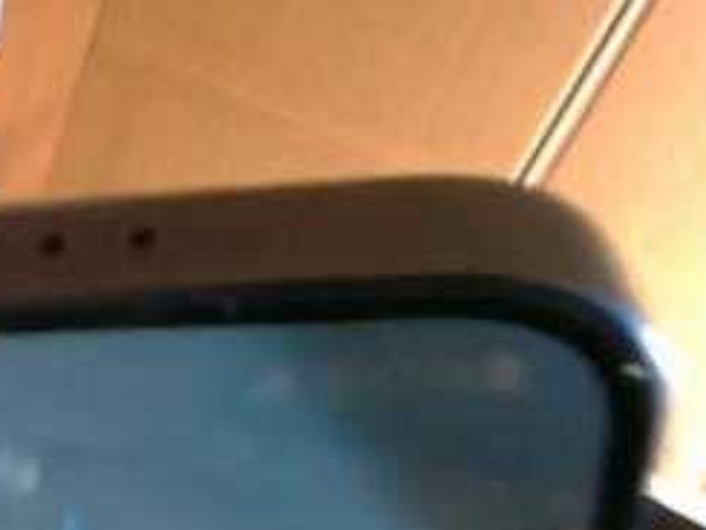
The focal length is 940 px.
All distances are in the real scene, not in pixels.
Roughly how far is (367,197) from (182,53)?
87.2cm

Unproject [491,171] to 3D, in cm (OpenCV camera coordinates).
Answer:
(12.6, -9.0, 93.3)

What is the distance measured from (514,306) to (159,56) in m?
0.885

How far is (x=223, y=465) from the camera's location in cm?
5.7

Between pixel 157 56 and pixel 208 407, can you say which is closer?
pixel 208 407

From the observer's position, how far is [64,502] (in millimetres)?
58

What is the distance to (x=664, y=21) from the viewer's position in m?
0.861

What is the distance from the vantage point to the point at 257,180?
0.948m

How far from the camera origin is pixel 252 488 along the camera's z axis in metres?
0.059

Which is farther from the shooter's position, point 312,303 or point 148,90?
point 148,90

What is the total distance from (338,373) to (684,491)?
3.716 ft

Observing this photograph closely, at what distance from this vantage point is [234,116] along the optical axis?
3.004 ft

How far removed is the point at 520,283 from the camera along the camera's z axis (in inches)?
1.98

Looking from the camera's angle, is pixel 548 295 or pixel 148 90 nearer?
pixel 548 295

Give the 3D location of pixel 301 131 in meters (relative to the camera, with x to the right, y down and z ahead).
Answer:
(-0.052, -0.131, 0.920)

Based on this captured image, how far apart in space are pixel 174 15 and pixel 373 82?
19.8 centimetres

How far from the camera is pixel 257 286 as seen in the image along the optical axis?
4.9 centimetres

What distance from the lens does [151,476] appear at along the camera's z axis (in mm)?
57

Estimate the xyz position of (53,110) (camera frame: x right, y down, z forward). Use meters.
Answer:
(-0.278, -0.143, 0.837)

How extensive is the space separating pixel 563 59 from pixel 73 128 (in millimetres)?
471

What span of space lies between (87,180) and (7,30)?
37.2 cm
